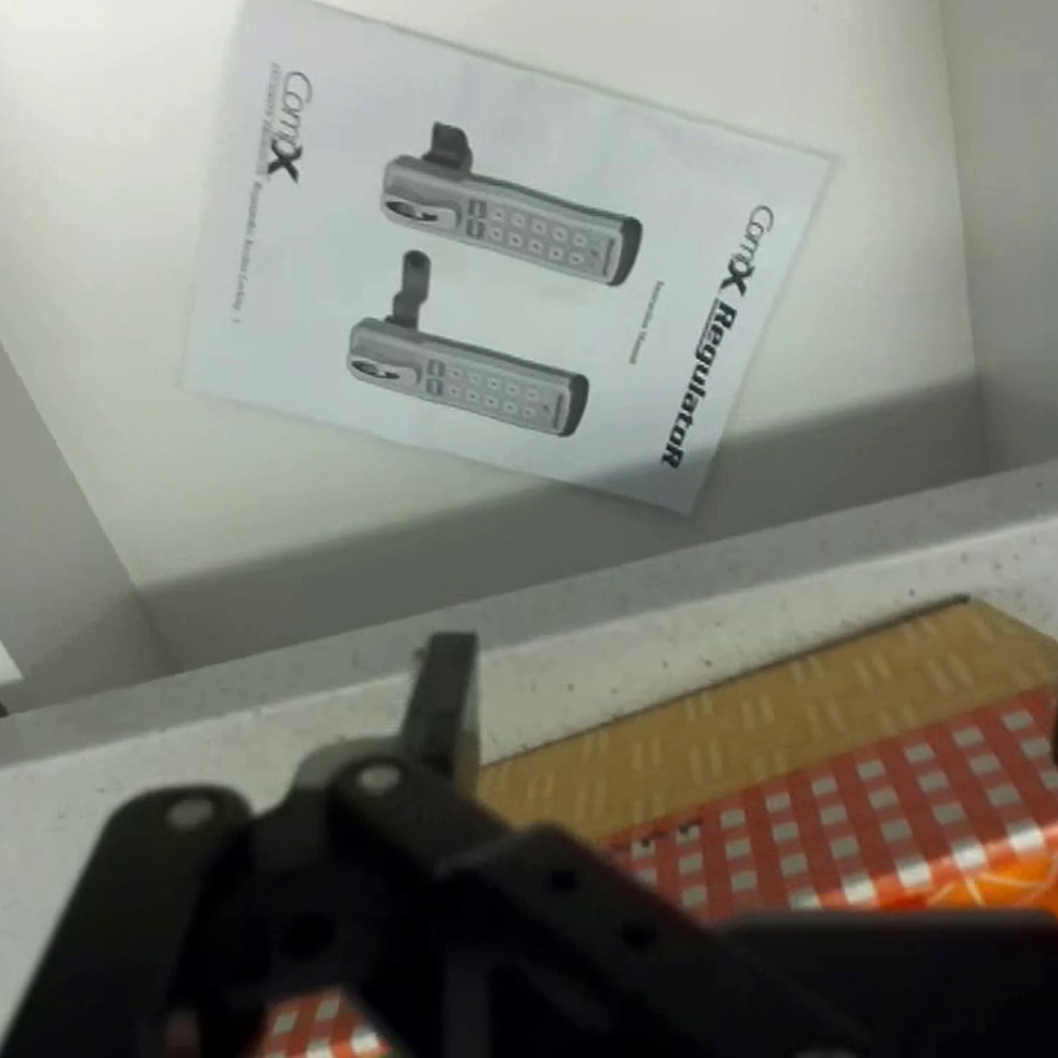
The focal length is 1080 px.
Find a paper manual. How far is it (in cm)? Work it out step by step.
Location: (501, 244)
Opposite edges: (212, 184), (754, 348)
Size in pixels = √((754 - 212)² + (348 - 184)²) = 566 px
Physical size ≈ 20.7 cm
Depth = focal length × physical size / size in pixels = 1080 × 20.7 / 566 = 39.5 cm
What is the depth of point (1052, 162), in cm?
31.7
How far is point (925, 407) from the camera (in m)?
0.43
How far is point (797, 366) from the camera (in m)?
0.42
